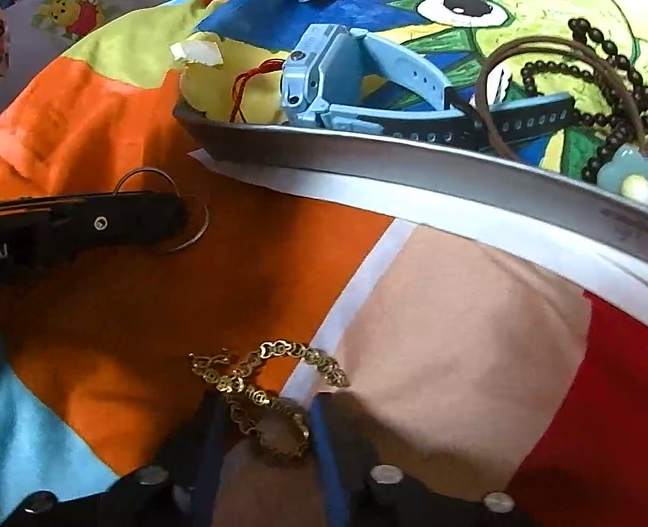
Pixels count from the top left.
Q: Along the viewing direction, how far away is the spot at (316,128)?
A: 11.8 cm from the camera.
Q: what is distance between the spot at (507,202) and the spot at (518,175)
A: approx 1.4 cm
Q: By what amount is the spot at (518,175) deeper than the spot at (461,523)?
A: Something like 3.3 cm.
